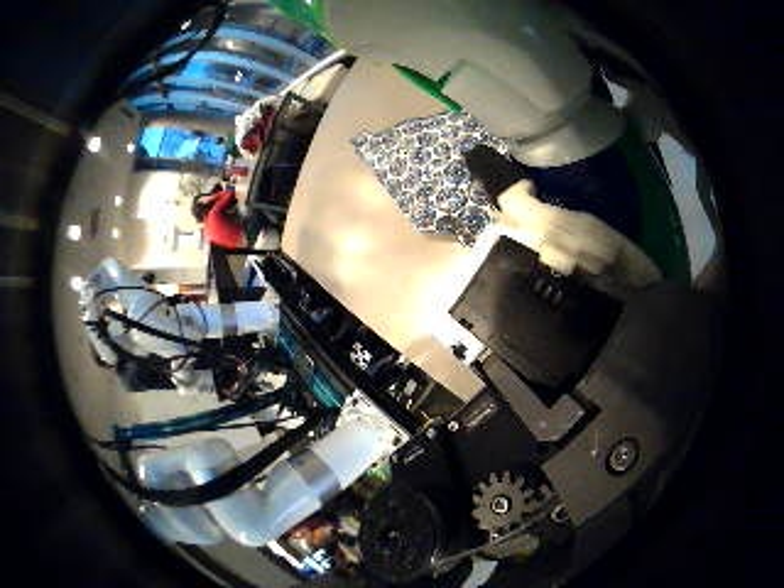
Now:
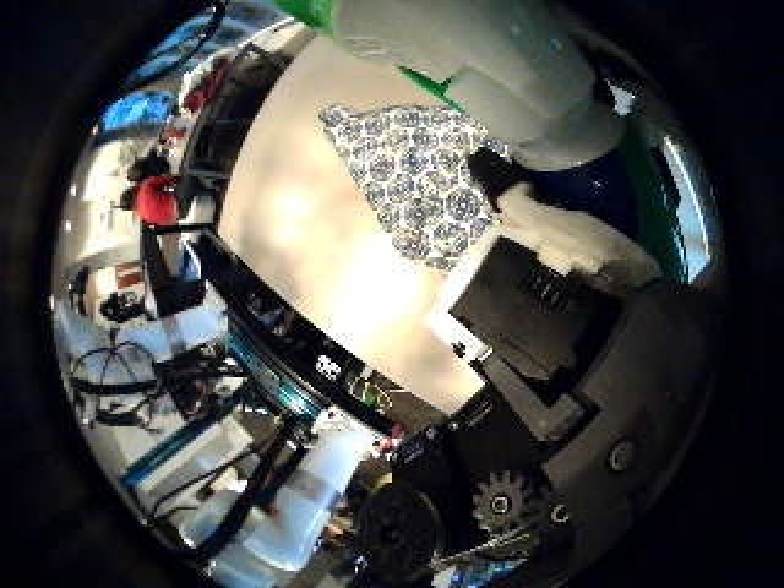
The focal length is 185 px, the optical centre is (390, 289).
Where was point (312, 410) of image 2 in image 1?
[341, 402]
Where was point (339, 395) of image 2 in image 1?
[367, 384]
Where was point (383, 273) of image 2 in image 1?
[407, 253]
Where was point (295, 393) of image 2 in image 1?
[327, 381]
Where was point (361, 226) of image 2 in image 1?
[388, 217]
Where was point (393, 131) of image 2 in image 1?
[404, 138]
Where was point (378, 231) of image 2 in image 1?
[402, 218]
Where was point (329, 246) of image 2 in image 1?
[365, 238]
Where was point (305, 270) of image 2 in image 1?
[346, 263]
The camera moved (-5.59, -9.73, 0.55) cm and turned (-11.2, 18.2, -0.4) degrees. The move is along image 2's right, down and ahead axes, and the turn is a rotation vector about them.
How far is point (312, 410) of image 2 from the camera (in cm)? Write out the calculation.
In image 1: (341, 402)
Lens distortion: too large to triangulate
Estimated depth ~ 35.6 cm
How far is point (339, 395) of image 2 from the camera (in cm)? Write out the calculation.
In image 1: (367, 384)
Lens distortion: too large to triangulate
Estimated depth ~ 34.5 cm
